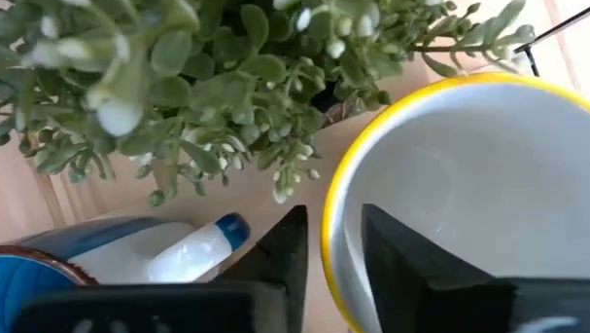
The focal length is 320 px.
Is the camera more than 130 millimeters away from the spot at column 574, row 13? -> yes
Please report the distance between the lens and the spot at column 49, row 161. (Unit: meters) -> About 0.081 meters.
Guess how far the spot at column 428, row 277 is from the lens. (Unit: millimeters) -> That's 60 millimeters.
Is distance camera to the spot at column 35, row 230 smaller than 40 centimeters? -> yes
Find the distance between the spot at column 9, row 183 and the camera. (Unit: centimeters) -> 27.3 centimeters from the camera.
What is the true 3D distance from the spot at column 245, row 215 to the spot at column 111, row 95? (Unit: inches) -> It's about 6.3 inches.
